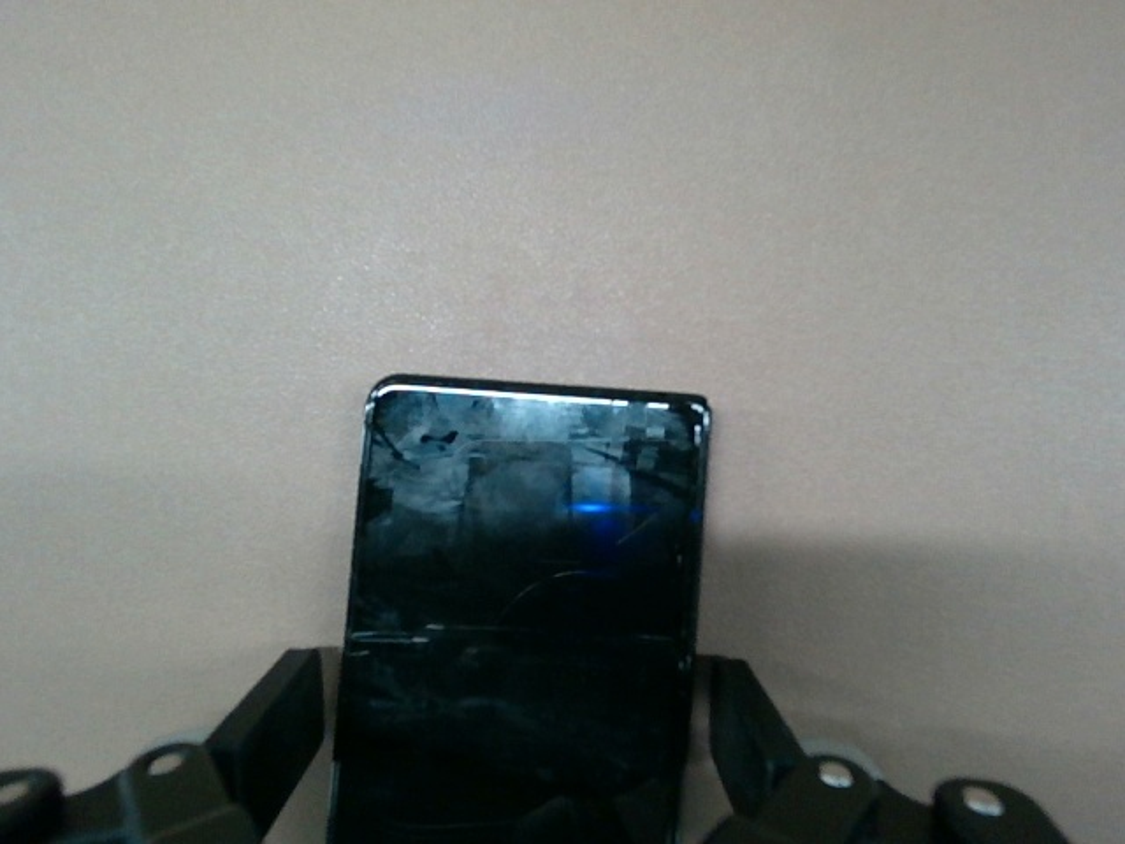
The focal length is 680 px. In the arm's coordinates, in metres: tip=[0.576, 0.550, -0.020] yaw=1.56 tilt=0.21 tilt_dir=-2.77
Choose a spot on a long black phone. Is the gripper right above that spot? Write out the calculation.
Long black phone: at (529, 600)
Where the gripper would land: (522, 672)
Offset right in the picture ≈ 0.006 m
Offset up in the picture ≈ 0.023 m
Picture right, in the arm's axes = (cos(yaw), sin(yaw)) = (cos(1.56), sin(1.56)) = (0.011, 1.000)
Picture up, in the arm's axes = (-sin(yaw), cos(yaw)) = (-1.000, 0.011)
Move = offset right · picture right + offset up · picture up = 0.006 · (0.011, 1.000) + 0.023 · (-1.000, 0.011) = (-0.023, 0.006) m
Target = tip + move = (0.576, 0.550) + (-0.023, 0.006) = (0.553, 0.556) m
Distance to move = √((-0.023)² + 0.006²) = 0.024 m
Lined up (within 0.02 m)? 0.024 ≥ 0.02, so no
